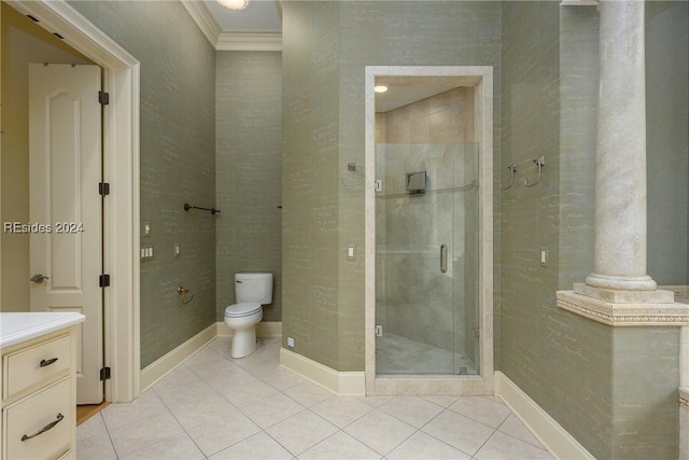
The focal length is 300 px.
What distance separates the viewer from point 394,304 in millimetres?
2621

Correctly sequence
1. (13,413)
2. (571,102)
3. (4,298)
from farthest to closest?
(4,298) > (571,102) > (13,413)

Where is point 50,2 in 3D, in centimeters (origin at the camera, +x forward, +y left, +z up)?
(162, 160, 123)

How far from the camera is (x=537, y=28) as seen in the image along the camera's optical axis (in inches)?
77.0

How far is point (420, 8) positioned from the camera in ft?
7.72

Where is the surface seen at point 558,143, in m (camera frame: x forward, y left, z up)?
(1.77, -1.27, 0.51)

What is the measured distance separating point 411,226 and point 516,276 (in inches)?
35.6

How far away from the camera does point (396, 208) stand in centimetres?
261

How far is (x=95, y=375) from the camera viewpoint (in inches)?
86.6

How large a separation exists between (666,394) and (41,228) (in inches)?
151

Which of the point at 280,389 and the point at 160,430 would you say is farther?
the point at 280,389

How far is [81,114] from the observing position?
7.14 ft

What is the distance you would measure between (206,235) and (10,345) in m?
2.37

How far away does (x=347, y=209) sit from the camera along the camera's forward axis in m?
2.39

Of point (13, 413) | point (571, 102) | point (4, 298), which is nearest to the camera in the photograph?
point (13, 413)

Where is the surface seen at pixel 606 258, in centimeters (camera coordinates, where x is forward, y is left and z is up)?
(153, -135, -14)

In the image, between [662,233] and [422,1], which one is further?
[422,1]

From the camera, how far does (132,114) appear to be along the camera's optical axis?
89.1 inches

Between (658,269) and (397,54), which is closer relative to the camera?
(658,269)

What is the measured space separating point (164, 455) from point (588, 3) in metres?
3.53

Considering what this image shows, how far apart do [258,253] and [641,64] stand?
11.5ft

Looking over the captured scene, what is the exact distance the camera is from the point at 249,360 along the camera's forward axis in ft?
9.73

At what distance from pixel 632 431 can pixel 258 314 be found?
2819mm
